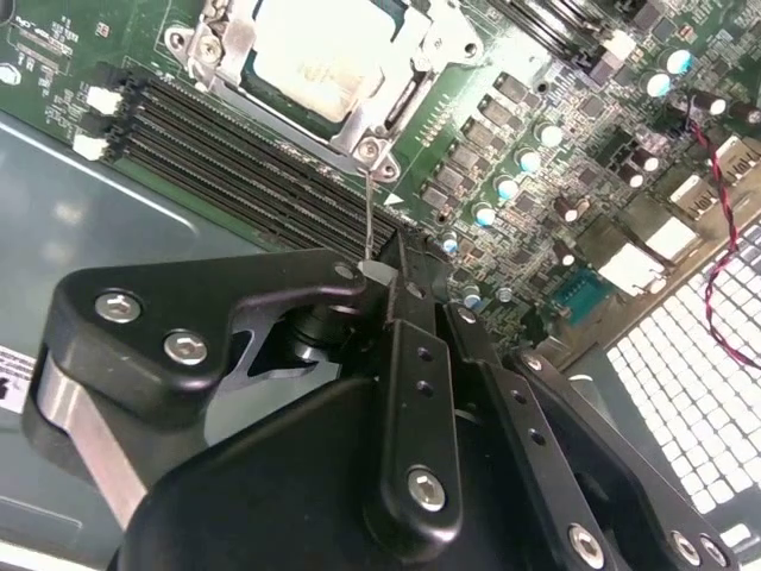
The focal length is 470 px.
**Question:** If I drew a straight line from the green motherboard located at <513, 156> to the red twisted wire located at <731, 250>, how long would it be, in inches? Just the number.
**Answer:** 3.3

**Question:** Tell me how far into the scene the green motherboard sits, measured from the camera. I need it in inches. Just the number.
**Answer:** 7.7

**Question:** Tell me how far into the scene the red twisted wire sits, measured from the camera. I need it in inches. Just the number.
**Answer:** 6.0

